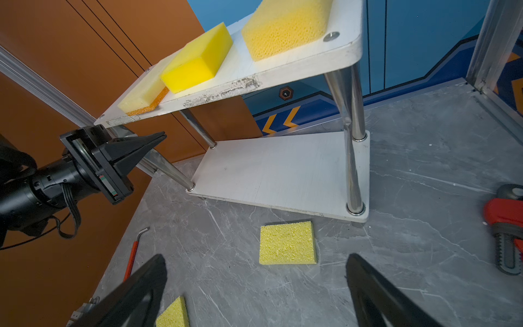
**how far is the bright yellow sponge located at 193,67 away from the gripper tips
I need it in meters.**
0.194 m.

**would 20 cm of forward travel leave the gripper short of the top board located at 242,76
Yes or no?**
No.

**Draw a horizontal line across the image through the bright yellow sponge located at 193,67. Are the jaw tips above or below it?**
Below.

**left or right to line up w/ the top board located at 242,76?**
Left.

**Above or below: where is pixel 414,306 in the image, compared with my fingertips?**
Below.

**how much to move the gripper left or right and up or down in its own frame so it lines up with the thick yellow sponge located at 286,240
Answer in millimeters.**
65 mm right; 244 mm down.

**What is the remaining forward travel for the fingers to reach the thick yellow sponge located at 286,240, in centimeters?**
22.9 cm.

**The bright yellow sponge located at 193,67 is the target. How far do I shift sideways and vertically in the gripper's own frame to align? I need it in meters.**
0.071 m left; 0.083 m up.

